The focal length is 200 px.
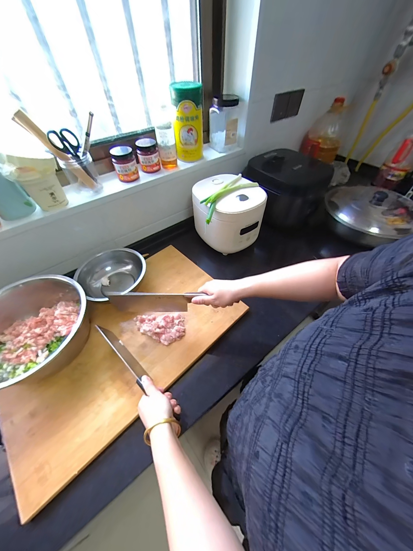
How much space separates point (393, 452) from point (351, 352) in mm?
69

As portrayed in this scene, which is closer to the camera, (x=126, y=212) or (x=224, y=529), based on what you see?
(x=224, y=529)

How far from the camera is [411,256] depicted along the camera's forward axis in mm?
207

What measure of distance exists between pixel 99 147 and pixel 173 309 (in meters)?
0.584

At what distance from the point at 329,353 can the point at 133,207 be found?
0.711 metres

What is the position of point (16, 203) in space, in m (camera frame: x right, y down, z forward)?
(-0.494, -0.186, 0.521)

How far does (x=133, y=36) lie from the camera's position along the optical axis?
61.9 centimetres

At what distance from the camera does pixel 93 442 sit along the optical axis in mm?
404

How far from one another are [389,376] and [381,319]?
0.161ft

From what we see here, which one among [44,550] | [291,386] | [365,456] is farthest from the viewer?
[44,550]

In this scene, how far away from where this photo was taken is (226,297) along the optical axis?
41.6 centimetres

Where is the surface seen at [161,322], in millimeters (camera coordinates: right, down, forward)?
(-123, 127, 543)

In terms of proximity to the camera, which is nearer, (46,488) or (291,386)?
(291,386)

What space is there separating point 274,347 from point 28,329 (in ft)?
2.053

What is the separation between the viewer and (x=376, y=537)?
0.356 feet

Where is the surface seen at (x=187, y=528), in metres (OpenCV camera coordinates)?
(-0.022, 0.291, 0.231)

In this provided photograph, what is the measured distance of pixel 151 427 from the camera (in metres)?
0.324

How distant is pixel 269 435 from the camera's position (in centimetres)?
19.2

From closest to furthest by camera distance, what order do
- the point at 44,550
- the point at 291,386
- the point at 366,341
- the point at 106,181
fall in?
the point at 366,341, the point at 291,386, the point at 44,550, the point at 106,181

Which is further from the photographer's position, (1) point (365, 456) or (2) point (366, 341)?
(2) point (366, 341)

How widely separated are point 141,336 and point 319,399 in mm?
461

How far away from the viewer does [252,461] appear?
0.190m

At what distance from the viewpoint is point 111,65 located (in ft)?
2.374
